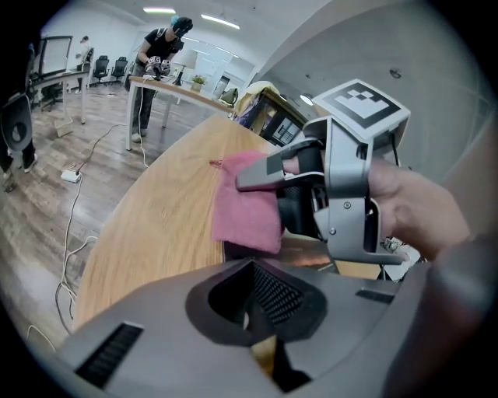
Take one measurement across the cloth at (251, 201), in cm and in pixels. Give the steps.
Actual size ≈ 7.4 cm
Edges: (214, 201), (276, 202)
Apparent size = √((276 − 214)² + (202 − 201)²) = 62 px
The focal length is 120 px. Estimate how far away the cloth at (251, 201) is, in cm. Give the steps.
Distance = focal length × actual size ÷ apparent size = 120 × 7.4 ÷ 62 = 14.3 cm
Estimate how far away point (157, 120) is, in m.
1.559
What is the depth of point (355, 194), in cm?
7.7
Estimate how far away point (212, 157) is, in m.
0.206
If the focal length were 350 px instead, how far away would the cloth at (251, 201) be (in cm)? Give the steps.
Distance = focal length × actual size ÷ apparent size = 350 × 7.4 ÷ 62 = 41.8 cm
